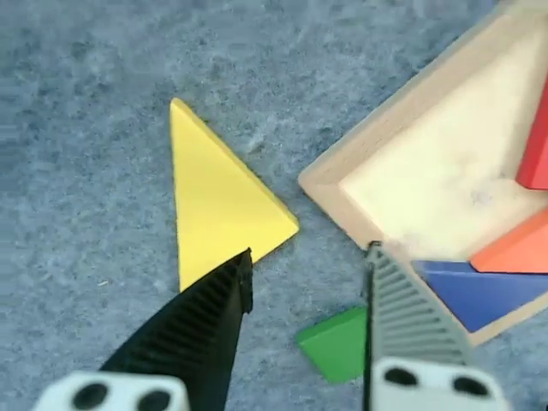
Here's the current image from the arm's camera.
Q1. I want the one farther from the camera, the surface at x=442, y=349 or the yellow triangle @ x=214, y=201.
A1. yellow triangle @ x=214, y=201

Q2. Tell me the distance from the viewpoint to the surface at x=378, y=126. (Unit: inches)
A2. 5.3

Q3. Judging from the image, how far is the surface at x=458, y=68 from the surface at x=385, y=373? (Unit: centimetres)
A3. 10.0

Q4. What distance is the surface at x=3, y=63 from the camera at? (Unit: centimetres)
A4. 13.3

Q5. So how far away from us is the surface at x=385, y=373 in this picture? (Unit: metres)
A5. 0.073

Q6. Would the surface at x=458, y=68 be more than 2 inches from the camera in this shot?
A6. Yes.

